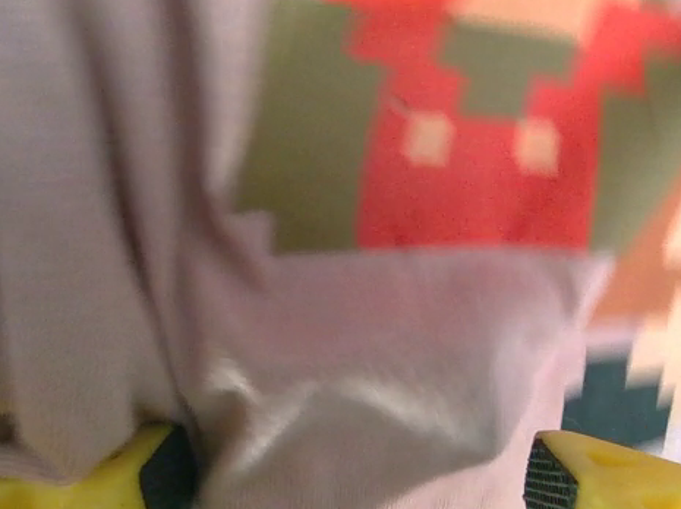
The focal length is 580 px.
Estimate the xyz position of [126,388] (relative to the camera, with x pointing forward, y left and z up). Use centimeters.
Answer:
(8.3, 3.1, -1.9)

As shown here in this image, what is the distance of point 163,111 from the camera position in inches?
3.02

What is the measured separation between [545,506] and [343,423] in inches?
1.33

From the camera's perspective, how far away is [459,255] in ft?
0.34

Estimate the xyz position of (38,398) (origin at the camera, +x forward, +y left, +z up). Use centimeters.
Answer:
(7.6, 4.0, -1.9)

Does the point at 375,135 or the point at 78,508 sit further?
the point at 375,135

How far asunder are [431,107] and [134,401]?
6.6 centimetres

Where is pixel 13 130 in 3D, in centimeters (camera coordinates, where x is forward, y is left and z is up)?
(6.9, 3.9, 1.5)

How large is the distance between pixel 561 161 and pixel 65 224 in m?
0.09

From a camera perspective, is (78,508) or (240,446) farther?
(240,446)

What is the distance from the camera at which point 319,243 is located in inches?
3.65

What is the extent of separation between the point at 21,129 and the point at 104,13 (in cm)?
1.7

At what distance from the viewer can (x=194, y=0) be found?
0.07 m

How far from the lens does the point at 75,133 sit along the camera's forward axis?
2.85 inches

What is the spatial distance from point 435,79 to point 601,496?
0.07 m

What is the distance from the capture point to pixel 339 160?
0.09 metres

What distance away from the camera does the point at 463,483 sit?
11.3 centimetres

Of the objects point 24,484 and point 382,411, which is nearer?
point 24,484

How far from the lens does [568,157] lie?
0.11 meters

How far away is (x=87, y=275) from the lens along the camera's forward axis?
3.03 inches

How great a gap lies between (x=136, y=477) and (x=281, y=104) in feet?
0.18
